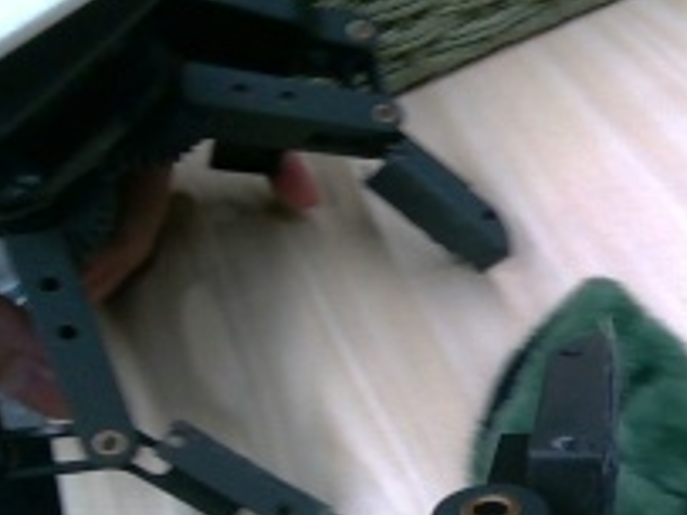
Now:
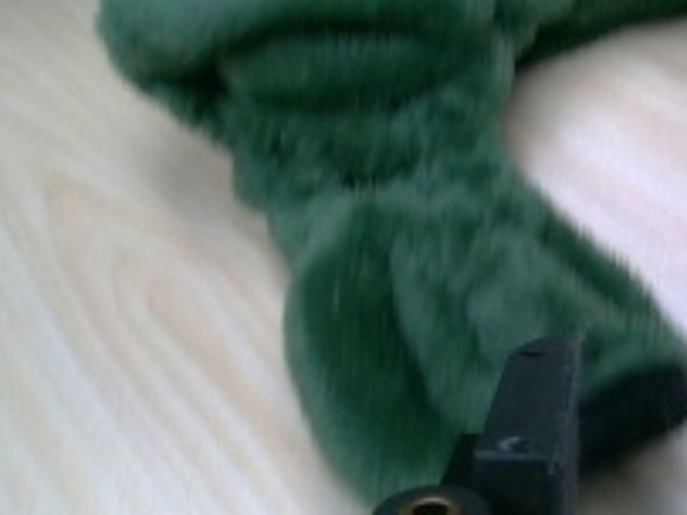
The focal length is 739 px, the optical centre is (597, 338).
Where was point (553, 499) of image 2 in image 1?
on the gripper
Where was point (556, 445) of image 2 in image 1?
on the gripper
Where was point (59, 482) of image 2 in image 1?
out of view
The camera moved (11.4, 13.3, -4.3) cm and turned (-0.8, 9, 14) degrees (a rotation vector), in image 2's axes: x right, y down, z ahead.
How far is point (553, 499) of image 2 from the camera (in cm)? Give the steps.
Match in image 1: it moves with the camera, so can't triangulate
Estimated depth ≈ 7.1 cm
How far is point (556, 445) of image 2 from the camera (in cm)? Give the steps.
Match in image 1: it moves with the camera, so can't triangulate
Estimated depth ≈ 7.3 cm
